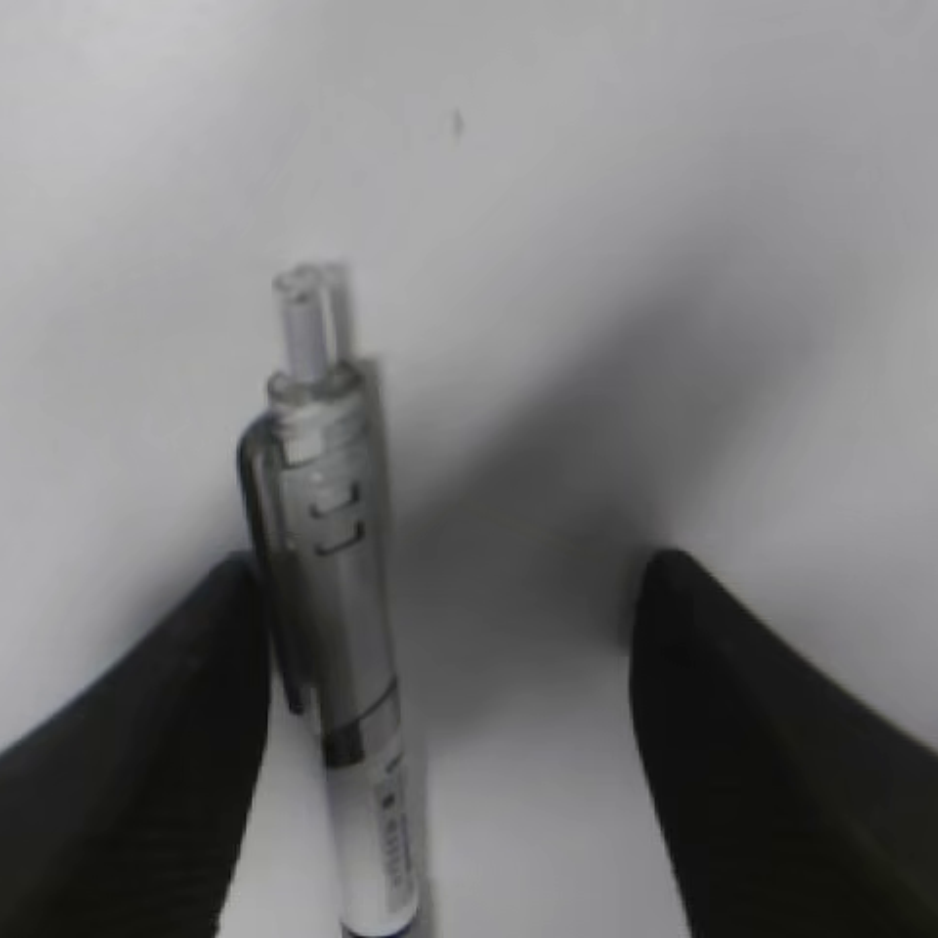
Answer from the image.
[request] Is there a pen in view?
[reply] yes
